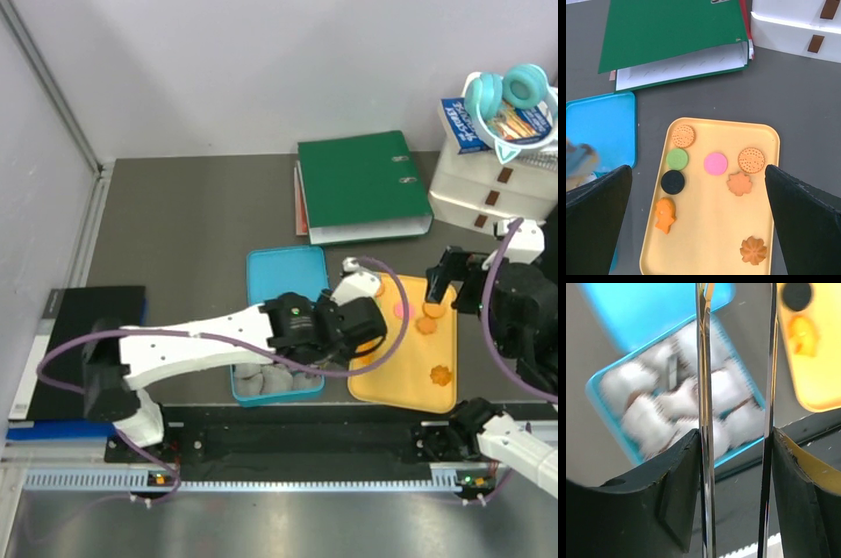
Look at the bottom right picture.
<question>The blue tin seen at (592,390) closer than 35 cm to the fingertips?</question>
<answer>Yes.</answer>
